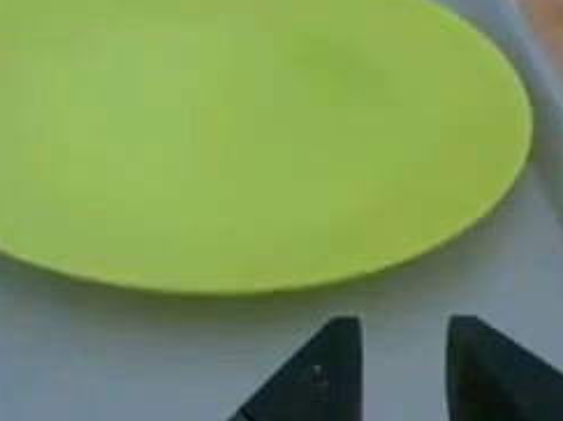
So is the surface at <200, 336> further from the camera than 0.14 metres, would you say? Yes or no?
yes
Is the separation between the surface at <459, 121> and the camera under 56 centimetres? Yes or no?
yes
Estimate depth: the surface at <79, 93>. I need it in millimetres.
304 millimetres
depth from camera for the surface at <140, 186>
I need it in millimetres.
260 millimetres
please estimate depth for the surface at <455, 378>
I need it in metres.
0.10 metres
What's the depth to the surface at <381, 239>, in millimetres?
246 millimetres
